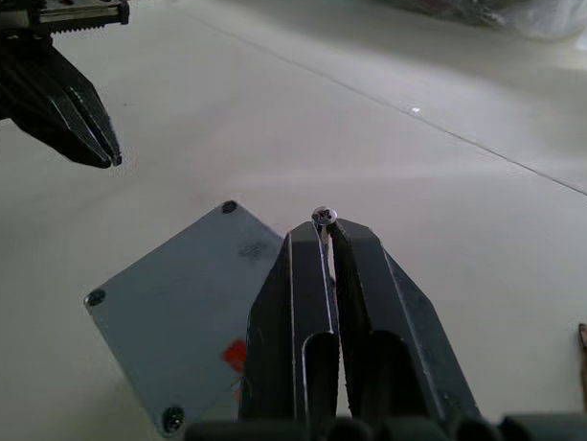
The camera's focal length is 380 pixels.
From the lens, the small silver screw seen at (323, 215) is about 11 centimeters away.
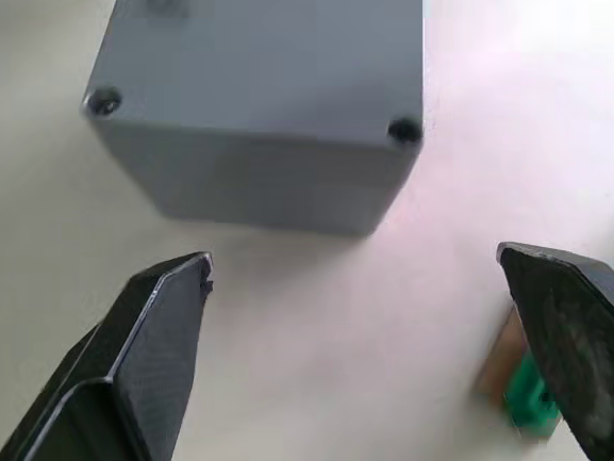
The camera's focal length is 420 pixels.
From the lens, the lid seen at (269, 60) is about 9 centimeters away.
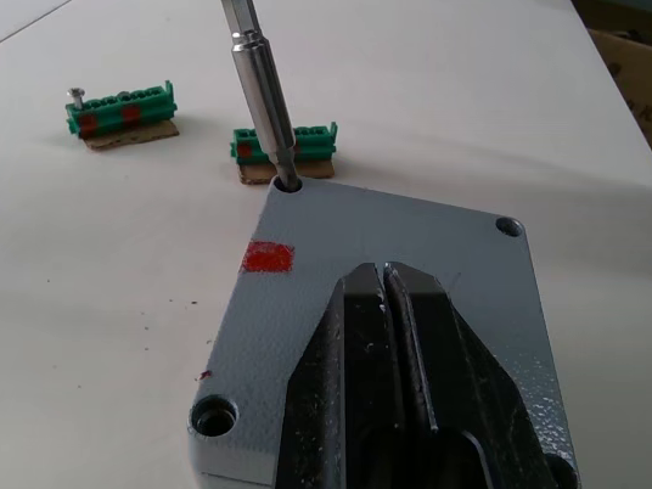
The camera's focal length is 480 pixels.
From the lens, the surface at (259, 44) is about 10 centimeters away.
